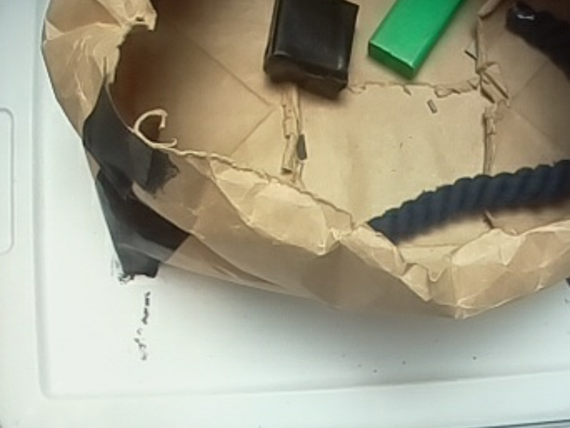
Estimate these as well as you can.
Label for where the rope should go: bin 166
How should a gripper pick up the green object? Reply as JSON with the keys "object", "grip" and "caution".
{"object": "green block", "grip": "close the jaws on two opposite long sides and lift straight up", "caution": "avoid catching or tearing the side of the bag"}
I'd like the distance from the camera to the point at (367, 362).
11.0 inches
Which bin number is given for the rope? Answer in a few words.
Bin 166
Which lies at a shorter distance from the camera: point (314, 204) or the black box at (312, 30)?
Point (314, 204)
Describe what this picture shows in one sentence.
An open, crumpled brown paper bag patched with black tape sits on a white surface, holding a black boxy object, a green block and a thick dark rope.
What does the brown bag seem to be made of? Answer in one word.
Paper
Tell me the distance between the point at (367, 362) and the black box at (312, 30).
6.8 inches
